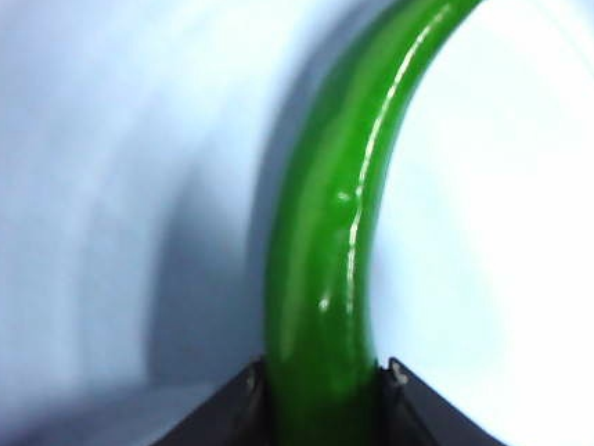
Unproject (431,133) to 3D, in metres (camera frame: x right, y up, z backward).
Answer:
(0.041, 0.027, -0.190)

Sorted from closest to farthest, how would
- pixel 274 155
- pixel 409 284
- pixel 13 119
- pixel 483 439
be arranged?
pixel 483 439, pixel 13 119, pixel 274 155, pixel 409 284

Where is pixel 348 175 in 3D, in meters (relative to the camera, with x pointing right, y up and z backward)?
(0.011, 0.010, -0.137)

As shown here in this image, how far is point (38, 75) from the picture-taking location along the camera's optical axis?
0.460 feet

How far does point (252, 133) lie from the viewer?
16.2cm

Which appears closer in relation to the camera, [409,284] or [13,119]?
[13,119]

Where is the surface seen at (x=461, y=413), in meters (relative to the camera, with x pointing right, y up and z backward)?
(0.029, -0.033, -0.107)

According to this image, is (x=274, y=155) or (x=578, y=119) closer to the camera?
(x=274, y=155)

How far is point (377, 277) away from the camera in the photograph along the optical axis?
18.3 centimetres

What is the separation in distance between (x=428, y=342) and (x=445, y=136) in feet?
0.208

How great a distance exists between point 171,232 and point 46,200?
0.093 feet

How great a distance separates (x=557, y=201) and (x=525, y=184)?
0.013m

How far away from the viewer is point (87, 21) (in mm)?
144

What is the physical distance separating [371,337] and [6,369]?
78 mm

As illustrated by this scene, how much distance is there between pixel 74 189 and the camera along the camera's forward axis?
0.143 m

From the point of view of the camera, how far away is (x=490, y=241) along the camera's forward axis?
0.648ft

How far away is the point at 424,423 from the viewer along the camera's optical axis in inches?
4.20

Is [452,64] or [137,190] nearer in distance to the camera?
[137,190]

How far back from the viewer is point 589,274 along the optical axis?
0.681ft

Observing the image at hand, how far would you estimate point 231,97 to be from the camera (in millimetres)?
161

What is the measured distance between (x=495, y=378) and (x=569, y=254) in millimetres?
49

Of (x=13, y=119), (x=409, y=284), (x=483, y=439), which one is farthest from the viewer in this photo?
(x=409, y=284)
